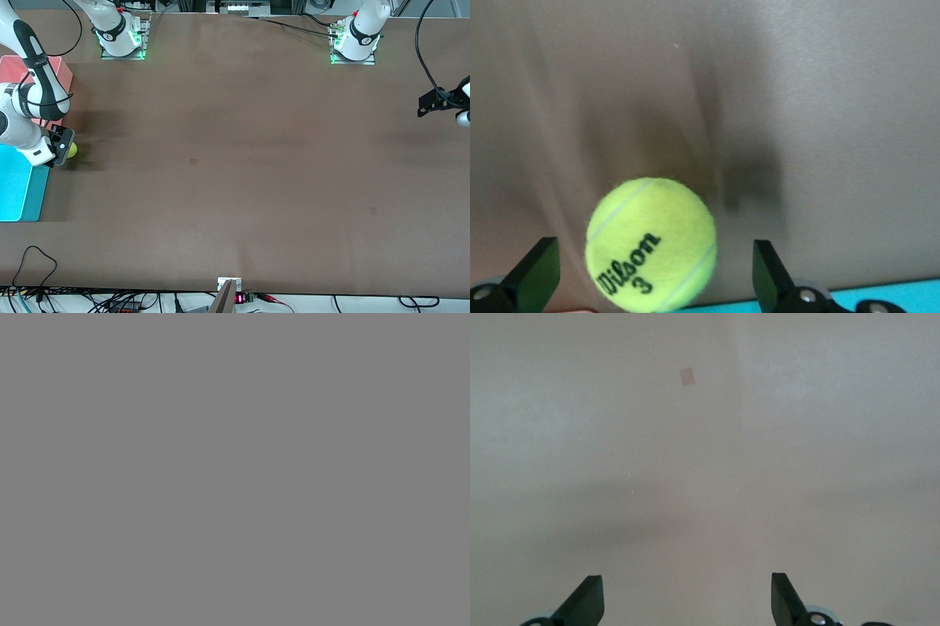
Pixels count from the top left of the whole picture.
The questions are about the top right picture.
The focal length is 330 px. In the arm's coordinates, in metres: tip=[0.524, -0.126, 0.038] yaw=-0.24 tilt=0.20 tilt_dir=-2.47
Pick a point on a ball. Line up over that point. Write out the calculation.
Ball: pixel (652, 244)
Spot straight below the gripper: (659, 247)
Error right in the image ~ 0.001 m
Error up in the image ~ 0.017 m
Image right, in the arm's axes = (cos(yaw), sin(yaw)) = (cos(-0.24), sin(-0.24)) = (0.971, -0.238)
Image up, in the arm's axes = (-sin(yaw), cos(yaw)) = (0.238, 0.971)
Move = error right * image right + error up * image up = 0.001 * (0.971, -0.238) + 0.017 * (0.238, 0.971) = (0.005, 0.016) m
Goal = tip + move = (0.524, -0.126) + (0.005, 0.016) = (0.529, -0.110) m
Distance to move = sqrt(0.005**2 + 0.016**2) = 0.017 m
Lined up already (within 0.02 m)? 0.017 < 0.02, so yes
